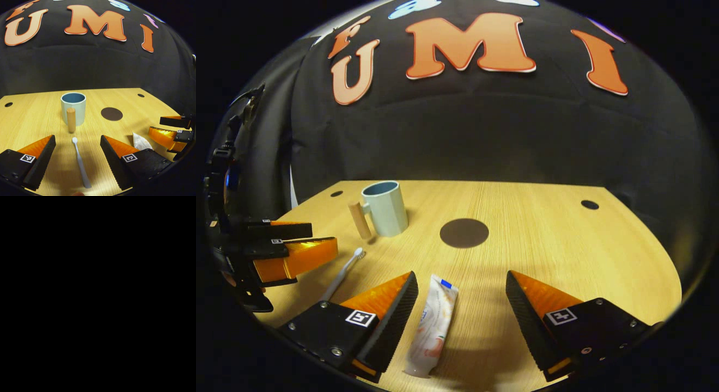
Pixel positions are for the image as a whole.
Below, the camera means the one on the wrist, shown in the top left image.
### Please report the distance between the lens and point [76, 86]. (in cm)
Approx. 53.4 centimeters.

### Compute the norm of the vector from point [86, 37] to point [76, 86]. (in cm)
Approx. 34.9 centimeters.

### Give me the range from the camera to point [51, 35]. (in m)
Approx. 0.296 meters.

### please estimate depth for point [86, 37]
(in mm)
Approx. 370 millimeters.

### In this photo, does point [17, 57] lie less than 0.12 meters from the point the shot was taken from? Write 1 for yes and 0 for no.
0

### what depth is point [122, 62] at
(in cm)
Approx. 52.2 centimeters.

